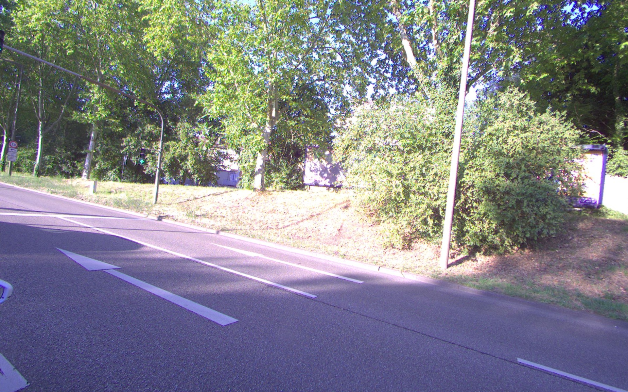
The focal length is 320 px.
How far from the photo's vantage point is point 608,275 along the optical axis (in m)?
8.98

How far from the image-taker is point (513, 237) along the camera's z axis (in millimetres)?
11333

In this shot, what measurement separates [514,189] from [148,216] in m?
14.3

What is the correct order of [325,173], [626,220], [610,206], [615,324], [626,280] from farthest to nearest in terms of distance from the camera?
[325,173], [610,206], [626,220], [626,280], [615,324]

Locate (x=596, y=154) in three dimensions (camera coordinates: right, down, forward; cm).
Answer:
(1336, -232, 1536)

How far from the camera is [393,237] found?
37.1 ft

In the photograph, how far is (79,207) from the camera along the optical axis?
15175 millimetres

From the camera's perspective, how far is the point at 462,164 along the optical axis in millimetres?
9621

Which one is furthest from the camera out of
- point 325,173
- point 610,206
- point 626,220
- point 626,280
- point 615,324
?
point 325,173

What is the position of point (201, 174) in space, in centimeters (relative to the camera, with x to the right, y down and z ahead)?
(-1053, -272, 2994)

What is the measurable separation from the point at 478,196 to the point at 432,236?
9.10ft

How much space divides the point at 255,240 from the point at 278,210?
5171 millimetres

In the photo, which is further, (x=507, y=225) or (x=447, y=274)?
(x=507, y=225)

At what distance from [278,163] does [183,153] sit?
10273mm

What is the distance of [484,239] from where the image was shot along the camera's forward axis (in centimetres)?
1063

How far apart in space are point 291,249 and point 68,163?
1842 inches

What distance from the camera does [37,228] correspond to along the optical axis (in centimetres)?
833

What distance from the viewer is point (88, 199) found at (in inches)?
718

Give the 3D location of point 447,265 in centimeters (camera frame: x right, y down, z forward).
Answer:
(378, 168, 926)

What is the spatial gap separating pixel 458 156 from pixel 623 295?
16.9 ft

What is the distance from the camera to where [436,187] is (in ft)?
32.2

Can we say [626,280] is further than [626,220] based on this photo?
No

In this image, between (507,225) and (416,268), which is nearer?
(416,268)
